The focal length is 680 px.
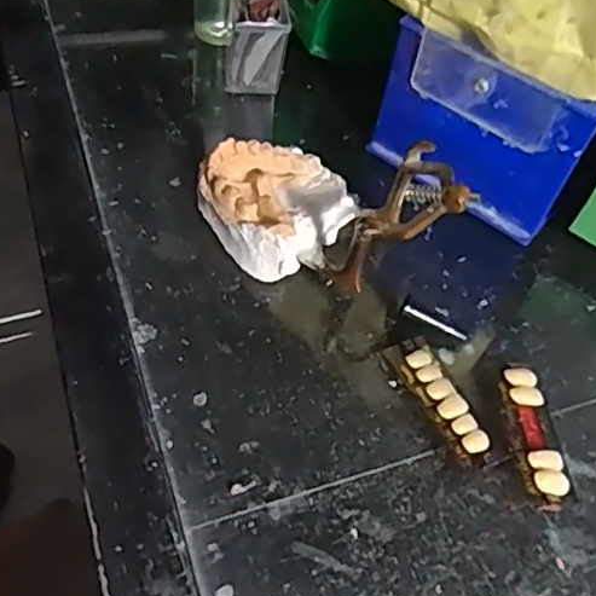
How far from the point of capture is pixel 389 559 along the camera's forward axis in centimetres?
27.1

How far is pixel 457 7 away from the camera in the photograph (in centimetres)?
30.3

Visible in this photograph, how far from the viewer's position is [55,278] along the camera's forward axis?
320mm

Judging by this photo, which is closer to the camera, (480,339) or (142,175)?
(480,339)

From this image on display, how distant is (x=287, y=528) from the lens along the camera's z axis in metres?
0.27

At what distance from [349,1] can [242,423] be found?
0.26m

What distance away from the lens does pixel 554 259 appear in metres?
0.36

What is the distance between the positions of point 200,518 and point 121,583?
1.43 inches

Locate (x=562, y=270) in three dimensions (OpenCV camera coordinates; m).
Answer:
(0.131, -0.016, 0.361)

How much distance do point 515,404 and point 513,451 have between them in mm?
22

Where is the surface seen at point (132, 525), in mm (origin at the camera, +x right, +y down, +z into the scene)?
(-64, 85, 264)

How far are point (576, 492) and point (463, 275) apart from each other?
108 mm

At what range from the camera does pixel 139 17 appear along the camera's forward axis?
1.699 ft

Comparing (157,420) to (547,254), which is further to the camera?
(547,254)

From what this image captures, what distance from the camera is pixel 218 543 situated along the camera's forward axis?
267 millimetres

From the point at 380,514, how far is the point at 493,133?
183 mm

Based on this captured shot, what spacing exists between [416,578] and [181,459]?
0.319 ft

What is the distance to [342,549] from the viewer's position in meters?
0.27

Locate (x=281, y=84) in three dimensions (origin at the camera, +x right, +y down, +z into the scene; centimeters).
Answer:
(-1.1, -13.5, 41.9)

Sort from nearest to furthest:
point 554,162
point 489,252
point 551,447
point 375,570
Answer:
point 375,570 < point 551,447 < point 554,162 < point 489,252

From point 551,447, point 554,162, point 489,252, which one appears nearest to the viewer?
point 551,447

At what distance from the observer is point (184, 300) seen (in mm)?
325

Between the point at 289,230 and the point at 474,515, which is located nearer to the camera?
the point at 474,515
